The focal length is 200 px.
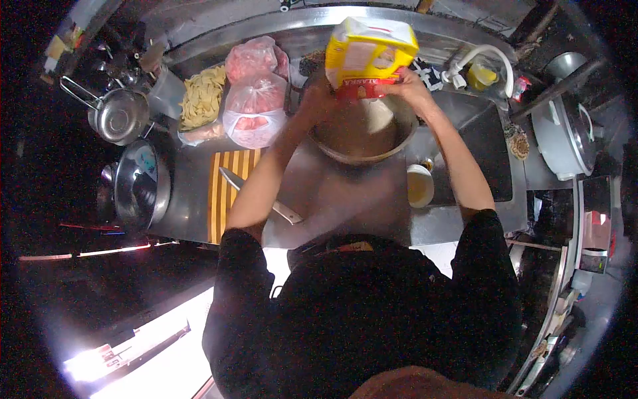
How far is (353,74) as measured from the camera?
1.052ft

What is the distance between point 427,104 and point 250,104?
1.248ft

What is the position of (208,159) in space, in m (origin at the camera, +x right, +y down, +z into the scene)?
(-0.414, -0.126, 0.633)

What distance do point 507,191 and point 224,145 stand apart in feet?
3.37

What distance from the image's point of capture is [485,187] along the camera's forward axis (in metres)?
0.28

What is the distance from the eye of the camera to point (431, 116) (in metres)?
0.31

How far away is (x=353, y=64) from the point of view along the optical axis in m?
0.29

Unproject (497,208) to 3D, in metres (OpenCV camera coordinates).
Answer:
(0.616, 0.049, 0.533)

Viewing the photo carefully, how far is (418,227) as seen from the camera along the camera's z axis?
0.54 meters

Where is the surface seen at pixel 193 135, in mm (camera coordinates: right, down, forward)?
(-473, -211, 602)

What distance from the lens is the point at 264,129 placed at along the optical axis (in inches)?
18.53

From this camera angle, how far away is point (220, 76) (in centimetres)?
52.1

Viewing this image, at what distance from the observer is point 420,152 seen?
90.8cm

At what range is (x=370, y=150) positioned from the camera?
559mm
